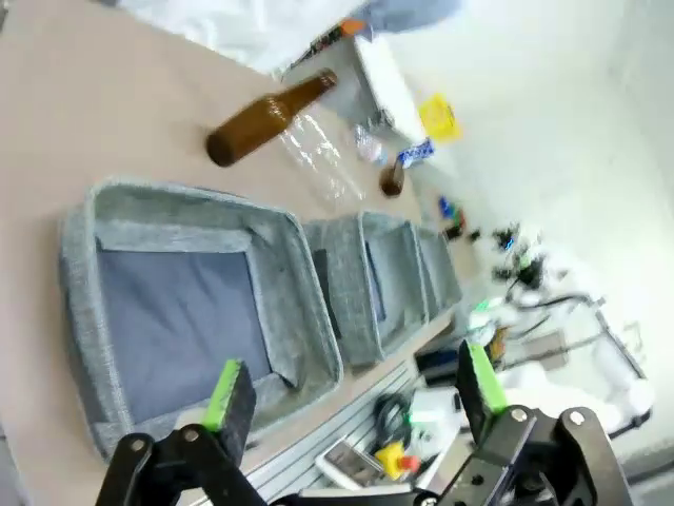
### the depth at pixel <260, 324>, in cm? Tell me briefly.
The distance between the lens and pixel <260, 324> is 45.7cm.

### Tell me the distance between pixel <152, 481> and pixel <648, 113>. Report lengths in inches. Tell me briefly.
Between pixel <152, 481> and pixel <648, 113>, the distance is 143.7in.

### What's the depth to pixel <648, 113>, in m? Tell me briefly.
The camera sees pixel <648, 113> at a depth of 2.235m.

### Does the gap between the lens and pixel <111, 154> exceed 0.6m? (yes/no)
no

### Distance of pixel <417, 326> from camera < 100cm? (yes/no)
yes

